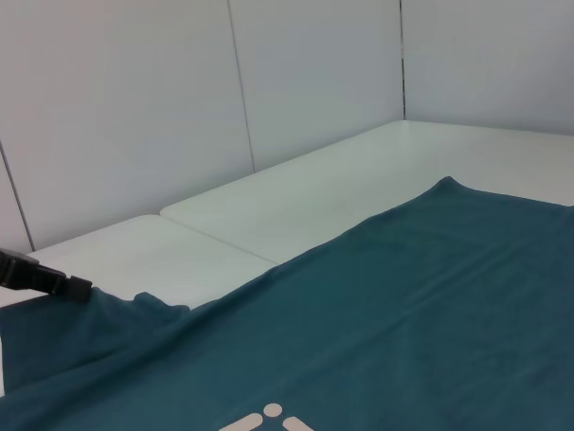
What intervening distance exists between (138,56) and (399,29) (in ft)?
1.931

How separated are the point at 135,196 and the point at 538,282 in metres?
0.602

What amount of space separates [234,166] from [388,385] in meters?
0.646

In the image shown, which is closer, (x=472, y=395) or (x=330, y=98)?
(x=472, y=395)

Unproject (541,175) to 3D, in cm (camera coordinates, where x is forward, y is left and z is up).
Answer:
(82.2, -36.2, 5.7)

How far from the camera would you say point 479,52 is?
1075mm

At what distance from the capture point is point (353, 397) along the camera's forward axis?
0.426 meters

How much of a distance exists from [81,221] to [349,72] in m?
0.593

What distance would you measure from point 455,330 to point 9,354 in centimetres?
39.2

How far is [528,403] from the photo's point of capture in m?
0.397

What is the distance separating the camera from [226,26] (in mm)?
942

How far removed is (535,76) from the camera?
1004mm

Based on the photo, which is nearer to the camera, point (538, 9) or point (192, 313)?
point (192, 313)

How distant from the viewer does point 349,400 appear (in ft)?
1.387

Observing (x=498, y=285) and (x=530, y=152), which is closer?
(x=498, y=285)

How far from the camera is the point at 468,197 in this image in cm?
77.7

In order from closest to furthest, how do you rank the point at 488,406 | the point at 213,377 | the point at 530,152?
the point at 488,406, the point at 213,377, the point at 530,152

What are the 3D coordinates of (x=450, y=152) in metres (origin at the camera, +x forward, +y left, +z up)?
(0.986, -0.280, 0.109)

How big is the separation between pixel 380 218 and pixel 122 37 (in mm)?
451

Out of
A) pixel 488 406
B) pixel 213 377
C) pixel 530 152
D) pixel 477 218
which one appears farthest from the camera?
pixel 530 152

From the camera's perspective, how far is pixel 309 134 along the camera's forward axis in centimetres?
111.7

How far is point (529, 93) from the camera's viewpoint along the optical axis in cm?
102.2

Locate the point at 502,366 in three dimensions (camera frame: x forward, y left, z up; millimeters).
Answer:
(437, -163, -114)
